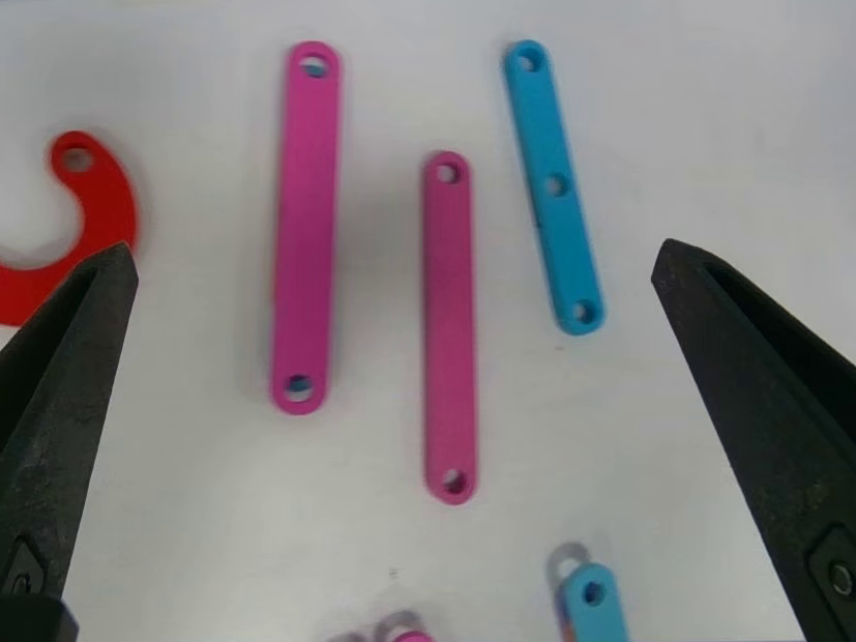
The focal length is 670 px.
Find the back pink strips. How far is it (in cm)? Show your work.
Location: (447, 323)
Opposite edges: (448, 151), (451, 504)
Span in the image = √((451 - 448)² + (504 - 151)²) = 353 px
Physical span ≈ 13.0 cm
Depth = focal length × physical span / span in the image = 670 × 13.0 / 353 = 24.7 cm
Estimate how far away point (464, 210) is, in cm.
25.2
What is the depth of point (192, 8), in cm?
24.3
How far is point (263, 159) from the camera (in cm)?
24.2
